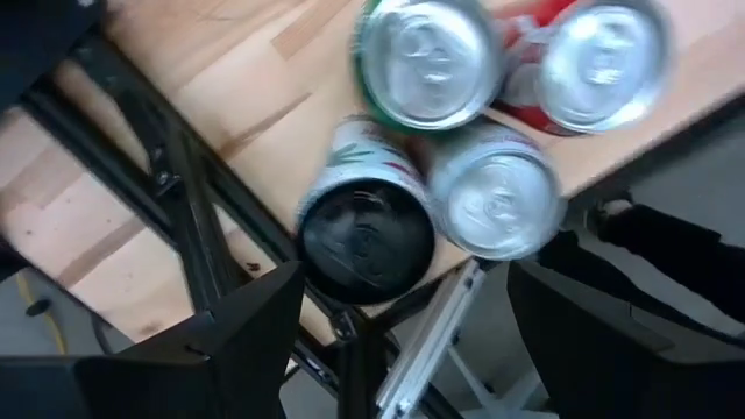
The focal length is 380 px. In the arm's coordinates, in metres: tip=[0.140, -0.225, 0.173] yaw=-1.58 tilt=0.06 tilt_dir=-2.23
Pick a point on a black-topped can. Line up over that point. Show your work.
Black-topped can: pixel (367, 239)
Where the gripper would land: (397, 228)
Gap right in the image ≈ -0.012 m
Gap up in the image ≈ -0.004 m
Image right, in the arm's axes = (cos(yaw), sin(yaw)) = (cos(-1.58), sin(-1.58)) = (-0.009, -1.000)
Image up, in the arm's axes = (-sin(yaw), cos(yaw)) = (1.000, -0.009)
Move = gap right × image right + gap up × image up = -0.012 × (-0.009, -1.000) + (-0.004) × (1.000, -0.009) = (-0.004, 0.012) m
New position = tip + move = (0.140, -0.225) + (-0.004, 0.012) = (0.136, -0.213) m
Length of the move = √((-0.004)² + 0.012²) = 0.013 m
Lined up already (within 0.02 m)? 0.013 < 0.02, so yes
